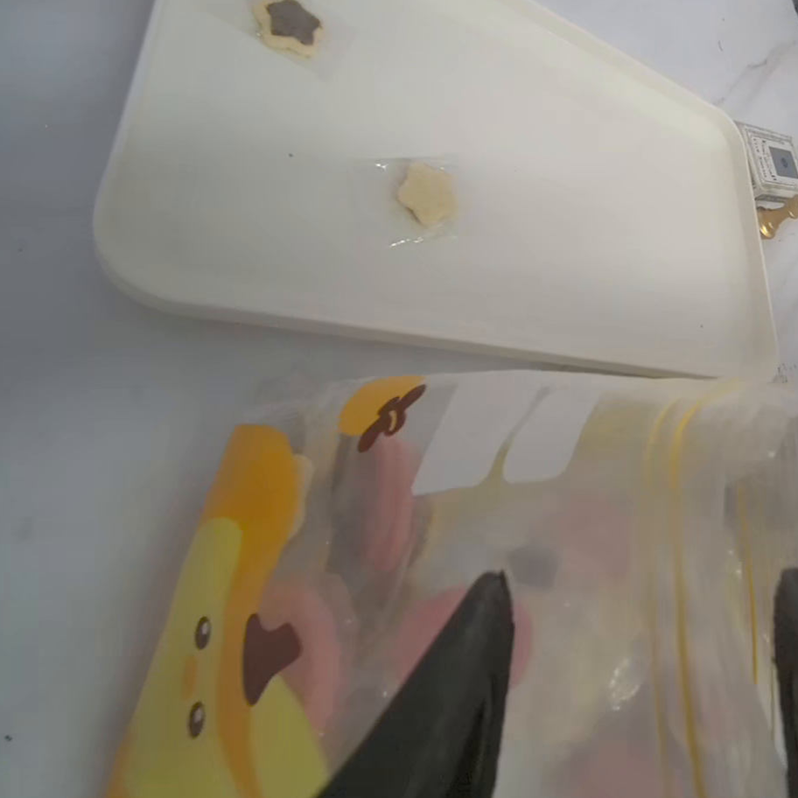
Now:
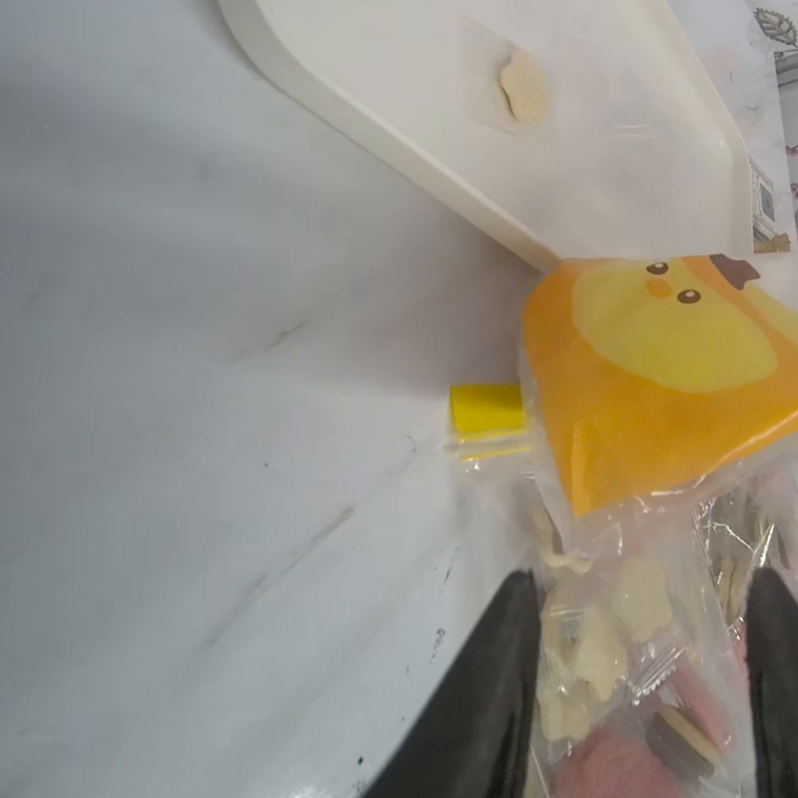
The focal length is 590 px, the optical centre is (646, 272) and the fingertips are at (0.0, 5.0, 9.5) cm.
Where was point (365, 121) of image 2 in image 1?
[242, 313]
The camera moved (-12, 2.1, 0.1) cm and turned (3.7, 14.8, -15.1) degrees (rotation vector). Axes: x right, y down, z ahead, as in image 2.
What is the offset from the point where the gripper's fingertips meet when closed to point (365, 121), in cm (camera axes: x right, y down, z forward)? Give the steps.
In image 1: (242, 313)
Lens distortion: small
Corrected for the turn = (242, 313) rotated by (-3.7, -14.8, 15.1) degrees = (-38, 208)
Shift in x = -38 − 365 = -403 px
Pixels from centre = -38 − 646 = -684 px
Depth = (focal length × move right − pixels from centre × move ahead) / shift = (590 × (-12) − (-684) × 0.1) / (-403) = (-7080 − (-68.4)) / (-403) = -7011.6 / (-403) = 17.4 cm
Right of the camera ≈ -8.3 cm
Down from the camera ≈ -4.2 cm
Offset = (right, down, depth) − fingertips = (-8.3, -4.2, 17.4) − (0.0, 5.0, 9.5) = (-8.3, -9.2, 7.9) cm
Would closing now pinch that exact spot? no
